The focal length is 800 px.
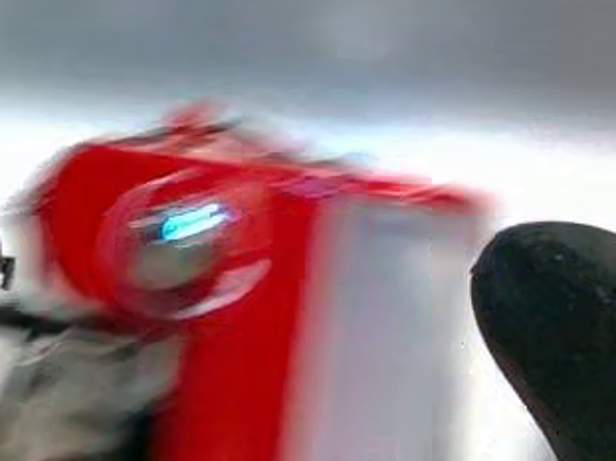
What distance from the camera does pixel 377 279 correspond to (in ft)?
1.34

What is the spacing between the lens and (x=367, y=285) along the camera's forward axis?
1.341 feet

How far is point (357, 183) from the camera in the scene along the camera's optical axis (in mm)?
402

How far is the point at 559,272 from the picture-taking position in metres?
0.09

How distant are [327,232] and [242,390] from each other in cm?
9.1

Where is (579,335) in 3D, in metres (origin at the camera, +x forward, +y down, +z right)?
(0.087, 0.011, 0.027)

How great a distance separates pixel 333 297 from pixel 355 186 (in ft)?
0.18

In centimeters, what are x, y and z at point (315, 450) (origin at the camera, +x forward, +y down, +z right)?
(40.7, 10.9, 0.2)

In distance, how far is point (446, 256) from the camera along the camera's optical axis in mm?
434

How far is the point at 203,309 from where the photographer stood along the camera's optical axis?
0.41 meters

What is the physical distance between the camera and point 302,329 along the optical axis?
405 millimetres

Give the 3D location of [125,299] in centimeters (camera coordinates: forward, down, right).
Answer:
(41.2, 3.7, -9.6)

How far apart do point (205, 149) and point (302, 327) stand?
0.12 m

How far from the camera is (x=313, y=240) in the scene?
15.83 inches

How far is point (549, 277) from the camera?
0.297ft

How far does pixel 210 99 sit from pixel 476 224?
0.27m
